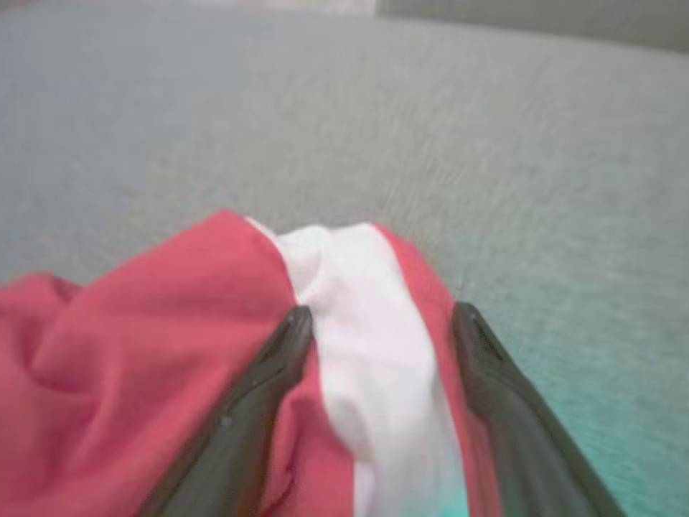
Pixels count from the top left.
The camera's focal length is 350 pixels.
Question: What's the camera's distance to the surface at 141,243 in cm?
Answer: 17.0 cm.

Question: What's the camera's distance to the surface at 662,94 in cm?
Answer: 13.9 cm.

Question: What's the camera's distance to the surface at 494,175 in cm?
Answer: 13.7 cm.

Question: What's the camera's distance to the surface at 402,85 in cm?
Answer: 17.9 cm.

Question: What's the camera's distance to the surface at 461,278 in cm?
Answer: 11.9 cm.

